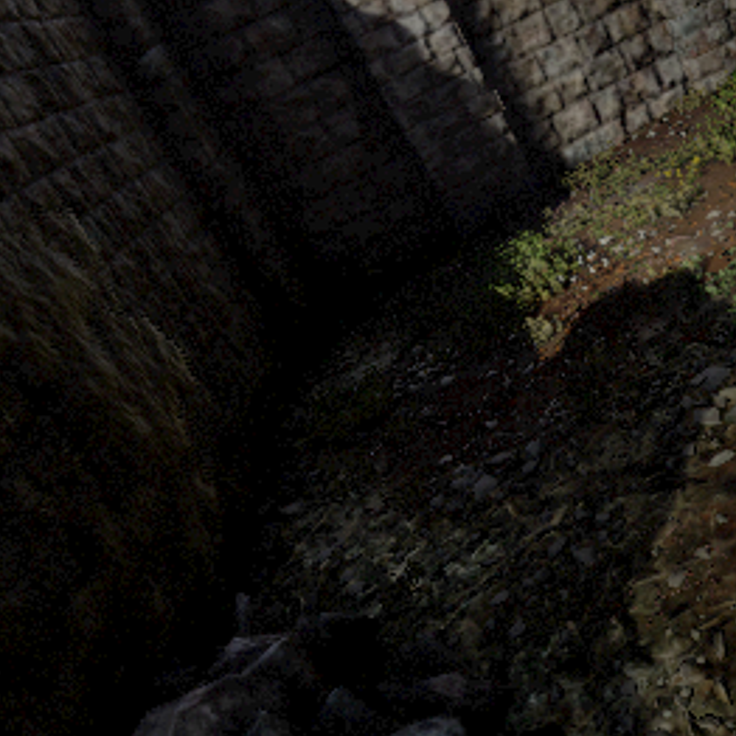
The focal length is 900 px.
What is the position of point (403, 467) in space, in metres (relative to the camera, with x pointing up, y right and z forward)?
(-0.76, 0.34, 7.51)

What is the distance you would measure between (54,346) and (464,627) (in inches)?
131

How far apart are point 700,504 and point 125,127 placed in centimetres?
696

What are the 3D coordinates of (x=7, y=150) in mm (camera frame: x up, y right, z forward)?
(1682, -2629, 7206)

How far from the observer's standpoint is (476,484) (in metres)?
6.62

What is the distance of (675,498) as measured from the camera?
17.4 ft

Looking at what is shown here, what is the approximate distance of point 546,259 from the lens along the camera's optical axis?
29.9ft

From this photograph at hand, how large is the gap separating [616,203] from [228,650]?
6.43 m

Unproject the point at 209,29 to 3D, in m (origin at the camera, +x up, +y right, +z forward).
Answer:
(4.23, -1.92, 11.24)

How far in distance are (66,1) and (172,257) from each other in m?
2.85

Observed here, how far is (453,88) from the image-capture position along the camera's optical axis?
455 inches

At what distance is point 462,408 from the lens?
789 centimetres

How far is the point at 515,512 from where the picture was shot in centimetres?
613

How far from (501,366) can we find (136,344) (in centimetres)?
306

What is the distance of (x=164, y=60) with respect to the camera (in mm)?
10374

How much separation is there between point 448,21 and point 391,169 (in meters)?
2.15

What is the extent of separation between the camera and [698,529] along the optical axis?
496 cm

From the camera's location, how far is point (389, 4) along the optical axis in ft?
36.4
